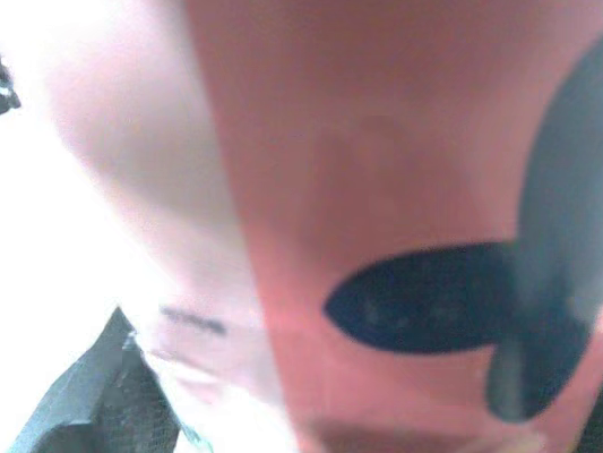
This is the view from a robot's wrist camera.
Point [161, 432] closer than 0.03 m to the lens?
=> no
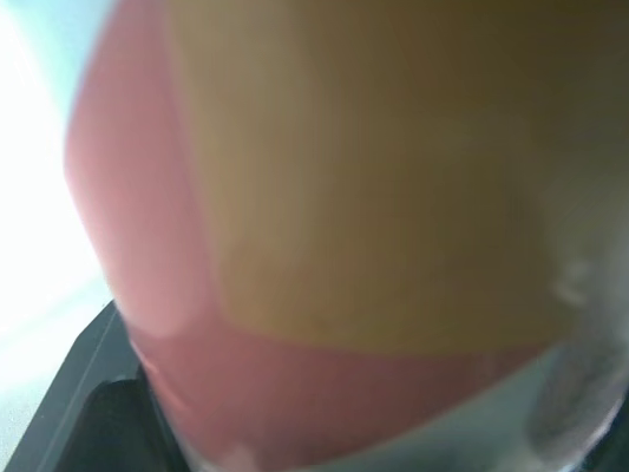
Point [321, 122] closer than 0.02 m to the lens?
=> no
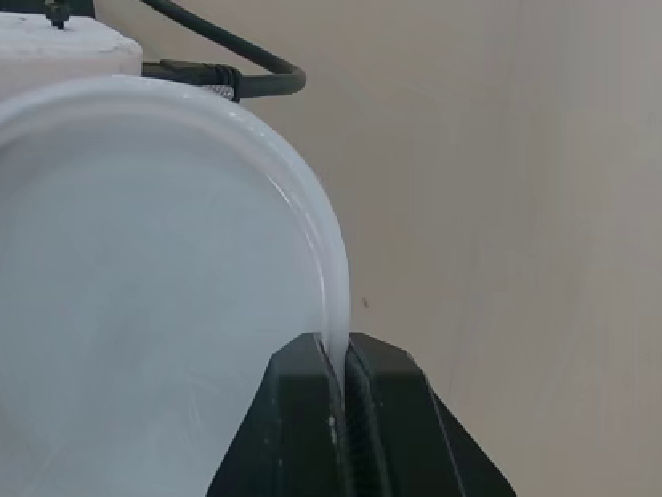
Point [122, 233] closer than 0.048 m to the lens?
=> no
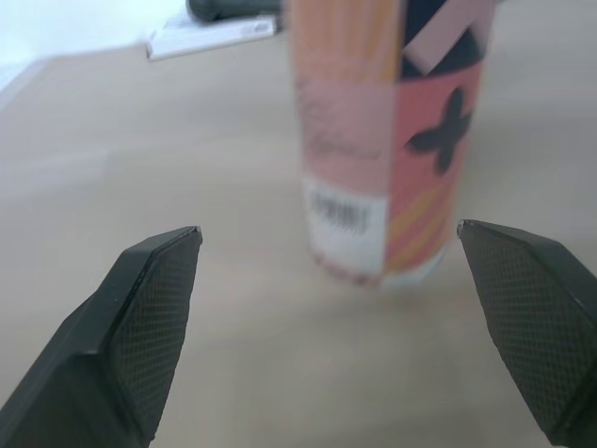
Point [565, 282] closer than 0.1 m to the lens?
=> yes
